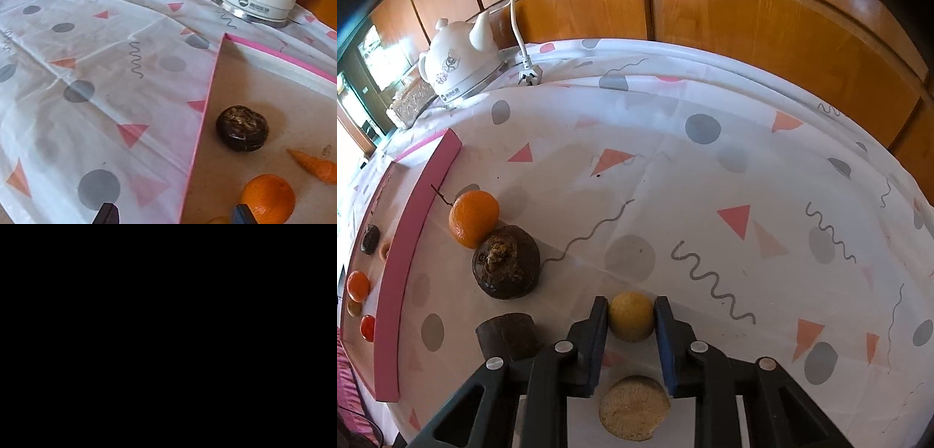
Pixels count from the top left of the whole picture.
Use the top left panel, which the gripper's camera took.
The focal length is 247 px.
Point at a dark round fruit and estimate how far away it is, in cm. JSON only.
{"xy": [242, 128], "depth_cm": 19.3}
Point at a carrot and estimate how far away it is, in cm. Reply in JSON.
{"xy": [320, 166], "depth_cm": 19.7}
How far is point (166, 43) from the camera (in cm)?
29.0
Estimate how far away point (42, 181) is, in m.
0.17
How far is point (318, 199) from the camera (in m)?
0.19
